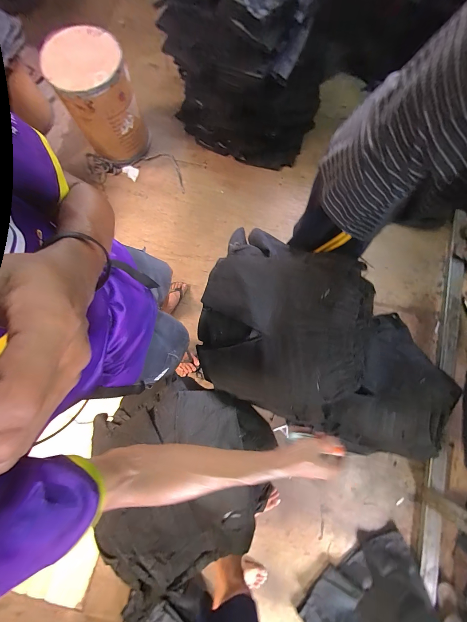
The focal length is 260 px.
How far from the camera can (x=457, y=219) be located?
4.437ft

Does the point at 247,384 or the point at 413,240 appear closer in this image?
the point at 247,384

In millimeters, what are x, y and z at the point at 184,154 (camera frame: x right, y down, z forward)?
(-297, -950, 1577)

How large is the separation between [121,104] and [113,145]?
21.2 cm

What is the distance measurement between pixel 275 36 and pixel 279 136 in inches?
17.06

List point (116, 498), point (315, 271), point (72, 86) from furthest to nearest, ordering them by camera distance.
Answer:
1. point (72, 86)
2. point (315, 271)
3. point (116, 498)

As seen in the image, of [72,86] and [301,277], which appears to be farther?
[72,86]

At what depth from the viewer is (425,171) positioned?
0.481 metres

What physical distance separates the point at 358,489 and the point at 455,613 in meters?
0.537

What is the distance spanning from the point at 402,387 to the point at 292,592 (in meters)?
1.049

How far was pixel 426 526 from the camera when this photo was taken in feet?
3.779

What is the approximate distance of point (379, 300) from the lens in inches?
57.07

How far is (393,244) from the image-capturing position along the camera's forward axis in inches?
53.21

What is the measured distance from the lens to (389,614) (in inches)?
23.15

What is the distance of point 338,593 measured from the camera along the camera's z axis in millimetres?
1116

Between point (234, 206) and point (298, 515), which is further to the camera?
point (234, 206)

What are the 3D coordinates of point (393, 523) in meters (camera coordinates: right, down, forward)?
(0.730, 0.968, 1.185)

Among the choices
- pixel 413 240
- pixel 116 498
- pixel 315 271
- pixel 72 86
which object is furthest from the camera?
pixel 413 240

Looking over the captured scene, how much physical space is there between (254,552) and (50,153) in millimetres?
1643

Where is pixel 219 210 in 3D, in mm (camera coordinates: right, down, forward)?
(-83, -598, 1541)

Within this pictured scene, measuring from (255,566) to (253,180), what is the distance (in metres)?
1.971

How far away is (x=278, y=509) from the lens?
1.223 m

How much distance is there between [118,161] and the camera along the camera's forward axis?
1.561 meters
